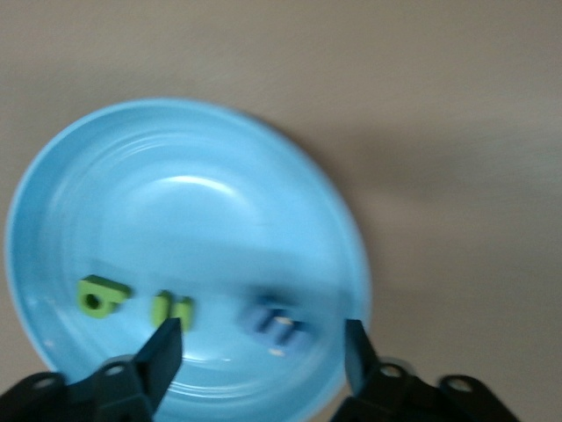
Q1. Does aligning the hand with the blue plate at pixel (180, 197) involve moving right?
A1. No

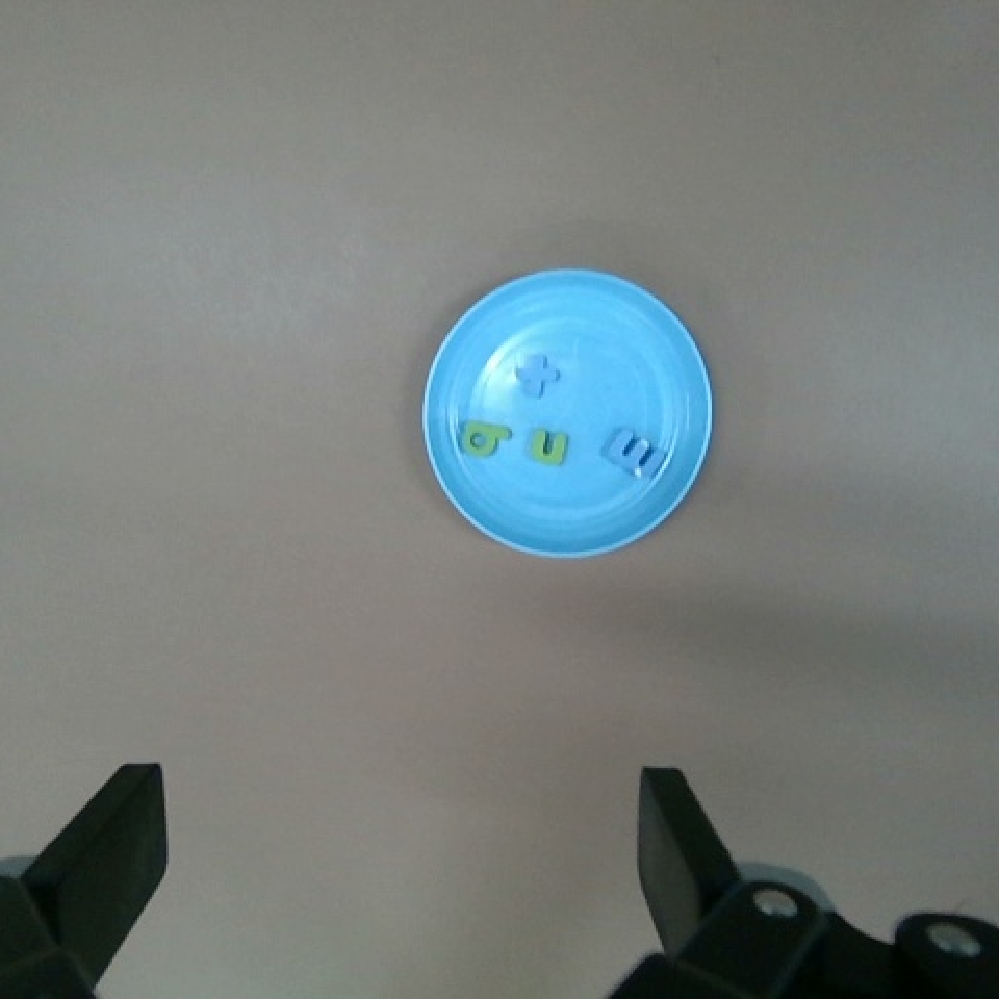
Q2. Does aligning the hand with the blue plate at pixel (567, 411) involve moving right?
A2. Yes

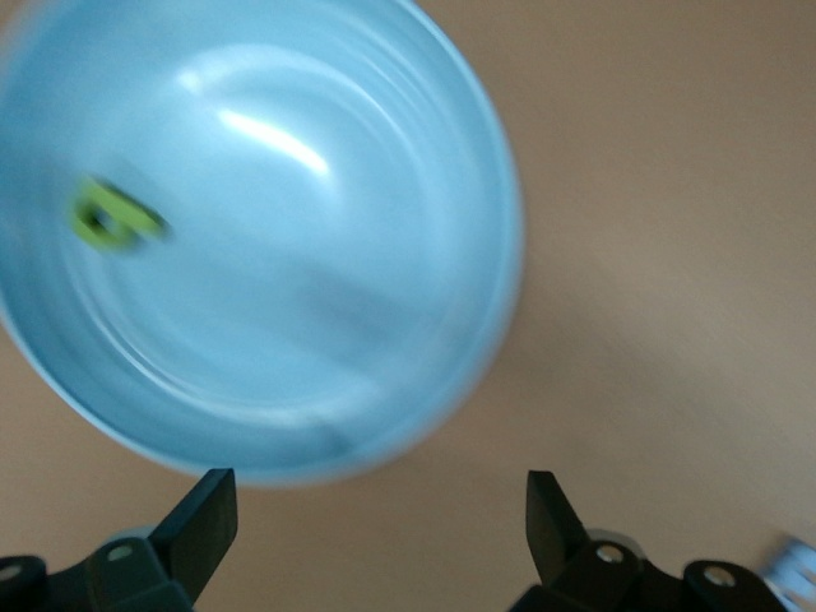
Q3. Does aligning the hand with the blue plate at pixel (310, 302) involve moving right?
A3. No

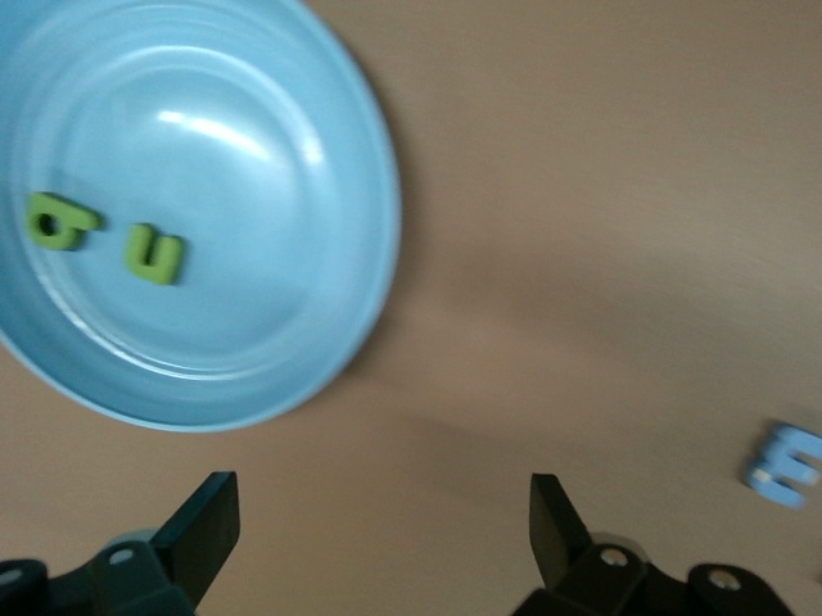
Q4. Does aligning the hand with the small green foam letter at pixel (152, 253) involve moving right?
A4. No

